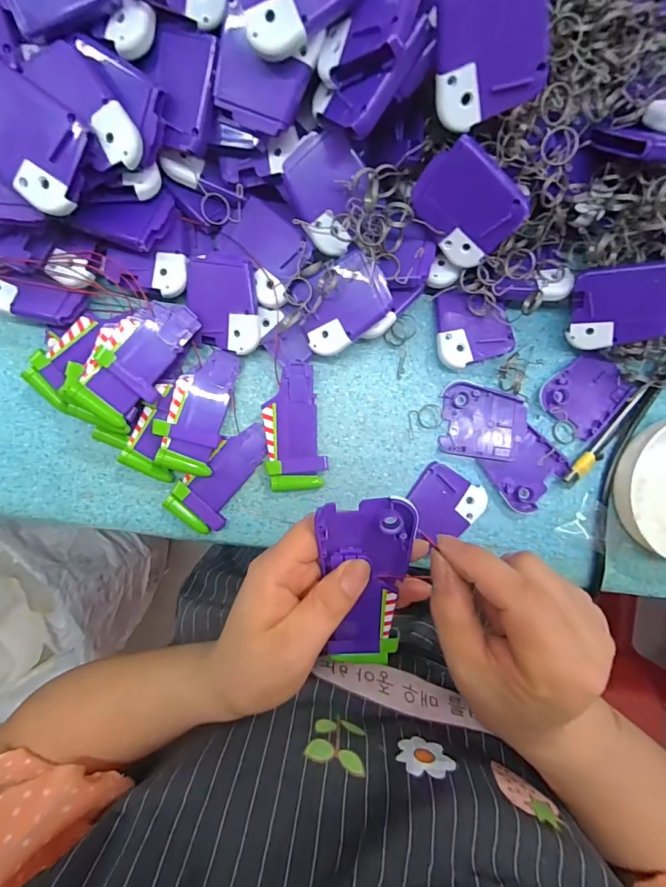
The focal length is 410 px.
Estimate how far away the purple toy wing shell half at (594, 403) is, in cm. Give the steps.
Edges: (612, 362), (561, 421)
Real span ≈ 5.8 cm
Apparent span = sqrt((612 - 561)^2 + (421 - 362)^2) = 78 px
Depth = focal length * real span / apparent span = 410 * 5.8 / 78 = 30.5 cm
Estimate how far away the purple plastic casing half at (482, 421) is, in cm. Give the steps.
Edges: (442, 418), (527, 418)
Real span ≈ 6.3 cm
Apparent span = 527 - 442 = 85 px
Depth = focal length * real span / apparent span = 410 * 6.3 / 85 = 30.4 cm
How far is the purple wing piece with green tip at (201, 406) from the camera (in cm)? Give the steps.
Edges: (217, 350), (183, 474)
Real span ≈ 9.0 cm
Apparent span = sqrt((217 - 183)^2 + (474 - 350)^2) = 129 px
Depth = focal length * real span / apparent span = 410 * 9.0 / 129 = 28.6 cm
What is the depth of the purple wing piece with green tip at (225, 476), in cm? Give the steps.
Edges: (258, 423), (188, 526)
Real span ≈ 9.1 cm
Apparent span = sqrt((258 - 188)^2 + (526 - 423)^2) = 125 px
Depth = focal length * real span / apparent span = 410 * 9.1 / 125 = 29.8 cm
